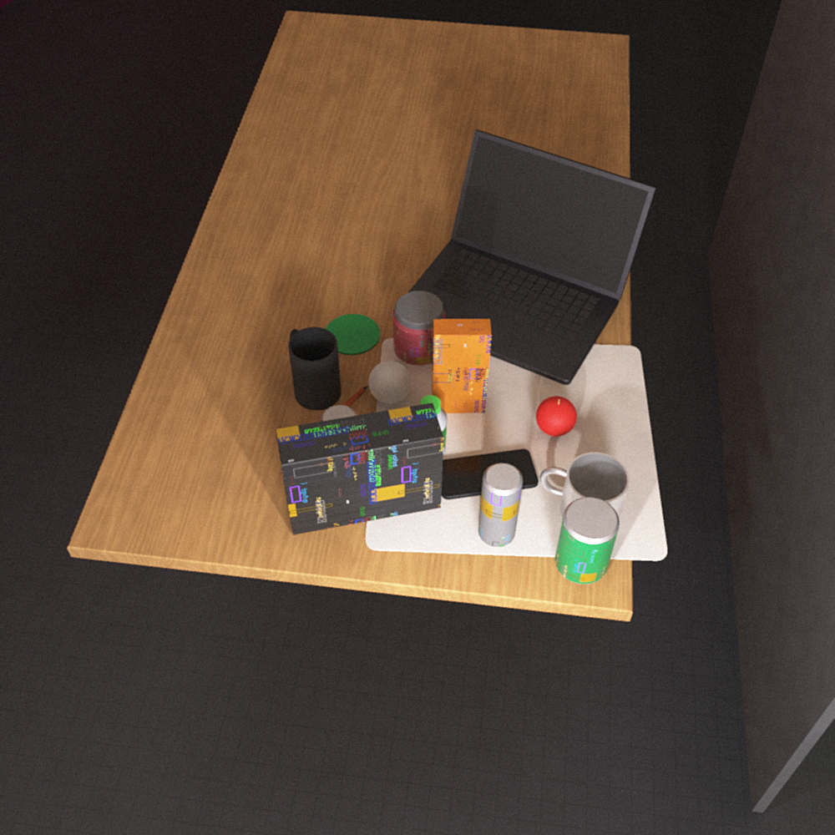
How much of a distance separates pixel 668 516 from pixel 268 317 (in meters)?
1.02

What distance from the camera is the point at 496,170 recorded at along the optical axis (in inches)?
69.92

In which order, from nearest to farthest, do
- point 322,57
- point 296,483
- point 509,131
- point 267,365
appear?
point 296,483
point 267,365
point 509,131
point 322,57

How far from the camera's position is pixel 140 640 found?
205.4cm

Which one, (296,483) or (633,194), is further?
(633,194)

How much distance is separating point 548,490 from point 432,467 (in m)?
0.19

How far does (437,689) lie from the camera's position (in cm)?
199.1

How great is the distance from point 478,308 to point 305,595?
744mm

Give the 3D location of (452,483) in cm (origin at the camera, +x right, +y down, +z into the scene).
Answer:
(5.1, 9.8, 151.7)

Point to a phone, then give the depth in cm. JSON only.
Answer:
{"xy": [473, 468], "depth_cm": 153.6}

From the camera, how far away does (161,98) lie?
3.26m

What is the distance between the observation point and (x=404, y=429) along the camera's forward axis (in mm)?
1381

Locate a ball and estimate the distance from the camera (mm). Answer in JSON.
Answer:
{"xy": [389, 382], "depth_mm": 1578}

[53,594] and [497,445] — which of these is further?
[53,594]

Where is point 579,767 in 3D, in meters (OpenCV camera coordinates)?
(0.297, 0.643, 1.894)

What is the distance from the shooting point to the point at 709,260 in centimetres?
277.5

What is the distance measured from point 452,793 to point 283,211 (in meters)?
1.11

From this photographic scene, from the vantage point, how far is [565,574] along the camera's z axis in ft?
4.64

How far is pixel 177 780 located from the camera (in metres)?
1.88
